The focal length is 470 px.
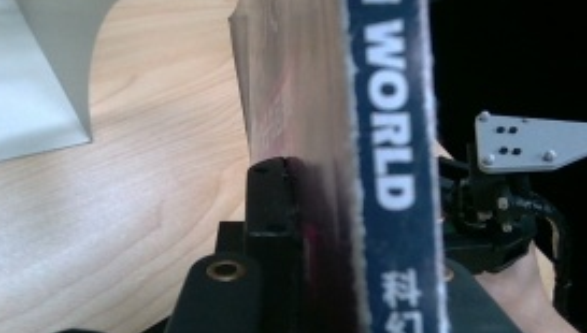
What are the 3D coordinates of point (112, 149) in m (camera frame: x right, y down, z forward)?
(-0.114, -0.011, 0.287)

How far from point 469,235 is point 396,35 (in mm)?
290

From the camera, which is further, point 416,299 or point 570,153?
point 570,153

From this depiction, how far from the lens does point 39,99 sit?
27.7cm

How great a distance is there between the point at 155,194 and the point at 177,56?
0.447 feet

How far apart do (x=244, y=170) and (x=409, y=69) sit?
0.298 metres

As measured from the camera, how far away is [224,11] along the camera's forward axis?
1.467ft

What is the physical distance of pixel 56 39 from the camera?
280 mm

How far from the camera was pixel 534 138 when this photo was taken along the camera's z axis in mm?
287

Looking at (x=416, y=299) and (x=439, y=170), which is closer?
(x=416, y=299)

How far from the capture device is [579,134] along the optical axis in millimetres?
285

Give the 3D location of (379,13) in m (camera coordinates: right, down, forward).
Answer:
(0.008, -0.014, 0.043)

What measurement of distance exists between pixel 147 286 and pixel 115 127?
0.361ft

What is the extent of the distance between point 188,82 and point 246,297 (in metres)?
0.313

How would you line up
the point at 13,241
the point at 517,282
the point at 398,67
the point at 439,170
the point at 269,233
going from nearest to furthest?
the point at 398,67, the point at 269,233, the point at 13,241, the point at 517,282, the point at 439,170

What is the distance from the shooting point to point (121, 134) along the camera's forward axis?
11.68 inches

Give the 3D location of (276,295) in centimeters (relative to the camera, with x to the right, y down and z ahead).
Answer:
(-0.3, 2.2, 8.0)

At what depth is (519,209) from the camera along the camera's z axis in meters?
0.287

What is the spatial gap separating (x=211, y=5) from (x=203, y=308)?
0.419 meters

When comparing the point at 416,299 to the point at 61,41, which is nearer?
the point at 416,299

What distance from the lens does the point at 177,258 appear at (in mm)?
267

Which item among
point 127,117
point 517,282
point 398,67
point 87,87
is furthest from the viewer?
point 517,282

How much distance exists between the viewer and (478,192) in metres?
0.301
